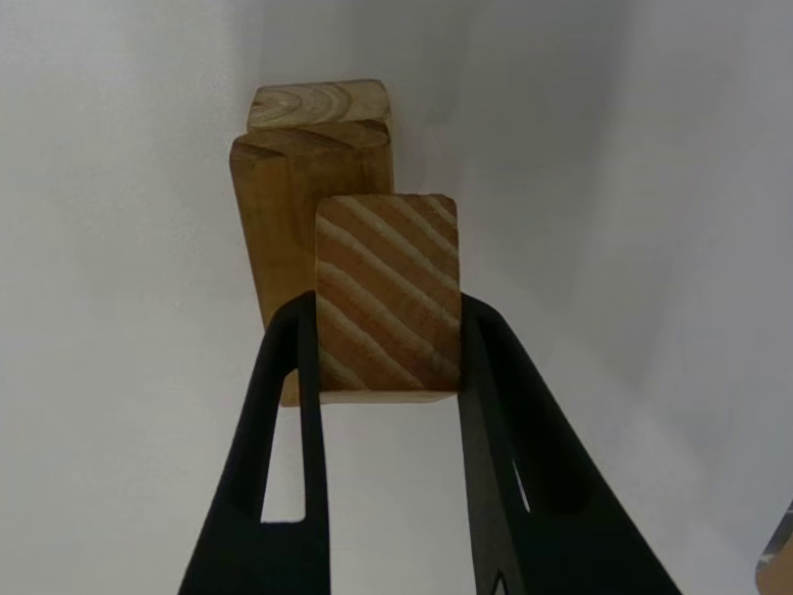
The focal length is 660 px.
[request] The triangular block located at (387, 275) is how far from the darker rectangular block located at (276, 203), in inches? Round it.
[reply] Looks like 1 in.
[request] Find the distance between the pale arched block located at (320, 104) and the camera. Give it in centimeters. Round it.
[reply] Depth: 13 cm.
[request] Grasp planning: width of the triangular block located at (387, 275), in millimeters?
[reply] It measures about 24 mm.
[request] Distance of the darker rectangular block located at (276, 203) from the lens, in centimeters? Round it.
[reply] It's roughly 12 cm from the lens.
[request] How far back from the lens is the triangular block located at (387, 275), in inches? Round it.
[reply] I'd say 4 in.
